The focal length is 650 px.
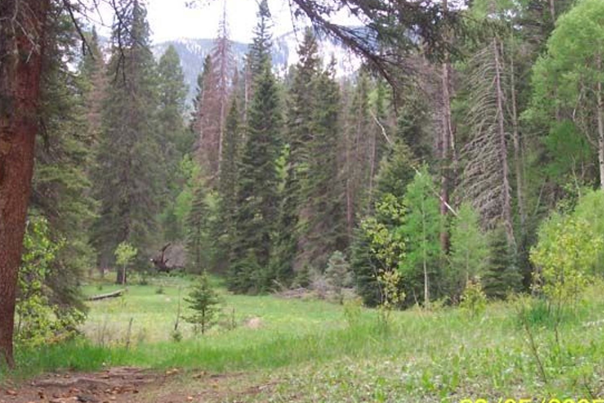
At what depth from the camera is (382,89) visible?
904 cm

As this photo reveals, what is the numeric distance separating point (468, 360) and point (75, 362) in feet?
17.0

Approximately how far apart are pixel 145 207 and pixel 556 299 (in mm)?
38846

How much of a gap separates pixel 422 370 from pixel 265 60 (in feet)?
182

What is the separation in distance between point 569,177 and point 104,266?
31430mm

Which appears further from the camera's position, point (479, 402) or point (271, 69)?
point (271, 69)

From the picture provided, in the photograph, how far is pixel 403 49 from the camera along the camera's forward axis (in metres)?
7.98

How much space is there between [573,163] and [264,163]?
2097 cm

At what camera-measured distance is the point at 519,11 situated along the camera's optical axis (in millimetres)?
33286

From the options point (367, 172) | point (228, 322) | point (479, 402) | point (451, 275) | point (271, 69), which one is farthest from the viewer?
point (271, 69)

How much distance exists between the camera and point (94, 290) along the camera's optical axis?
3774cm

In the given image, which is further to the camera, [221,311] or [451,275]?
[451,275]

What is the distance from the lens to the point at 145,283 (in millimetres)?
43492

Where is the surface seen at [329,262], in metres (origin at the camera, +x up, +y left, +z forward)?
(-3.54, -1.61, 37.64)

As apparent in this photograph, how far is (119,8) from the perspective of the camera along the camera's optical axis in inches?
326

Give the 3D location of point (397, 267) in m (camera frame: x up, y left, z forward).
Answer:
(-2.83, -4.13, 28.07)

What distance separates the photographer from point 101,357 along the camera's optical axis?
862 cm

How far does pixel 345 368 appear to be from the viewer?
18.8ft

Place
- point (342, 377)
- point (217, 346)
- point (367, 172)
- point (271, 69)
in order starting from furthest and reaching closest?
1. point (271, 69)
2. point (367, 172)
3. point (217, 346)
4. point (342, 377)

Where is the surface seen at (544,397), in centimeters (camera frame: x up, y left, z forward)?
(-110, -136, 367)

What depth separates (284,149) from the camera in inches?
1879

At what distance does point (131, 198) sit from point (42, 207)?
33.6 m

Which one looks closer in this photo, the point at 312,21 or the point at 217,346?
the point at 312,21
